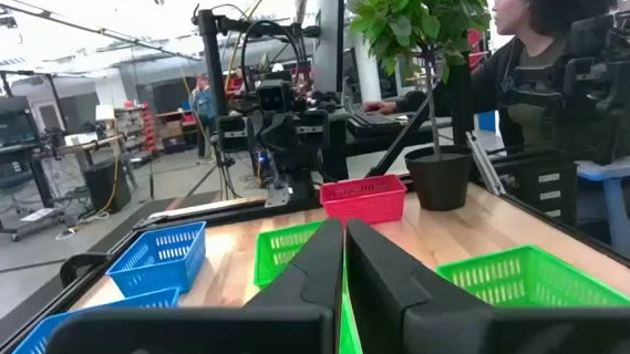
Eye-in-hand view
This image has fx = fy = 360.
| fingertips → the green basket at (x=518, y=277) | 38.3cm |
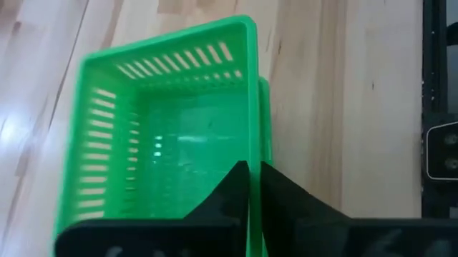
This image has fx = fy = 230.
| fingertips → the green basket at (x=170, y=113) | 8.7cm |
